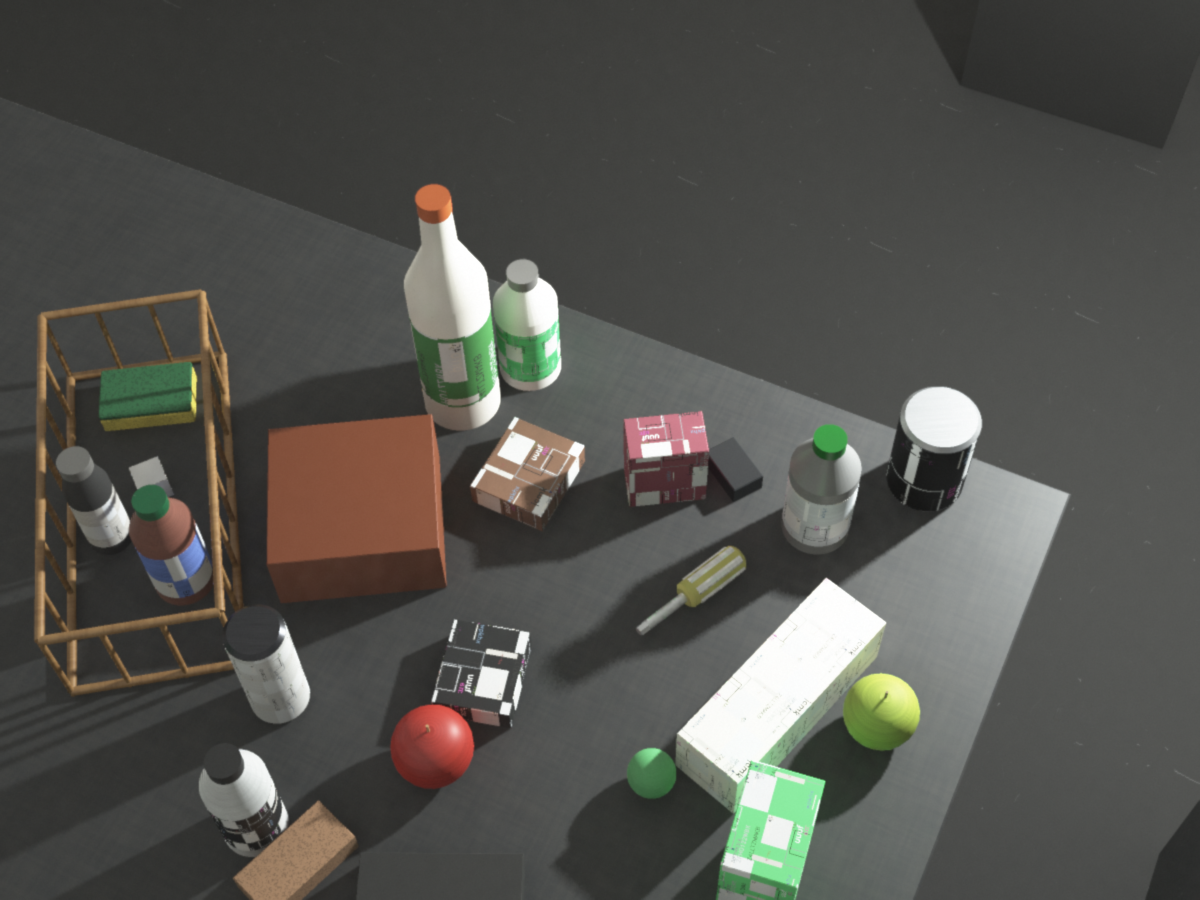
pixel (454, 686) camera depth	1.49m.
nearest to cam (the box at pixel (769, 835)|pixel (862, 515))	The box at pixel (769, 835).
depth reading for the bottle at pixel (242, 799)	1.35m.
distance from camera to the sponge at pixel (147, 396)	1.67m.
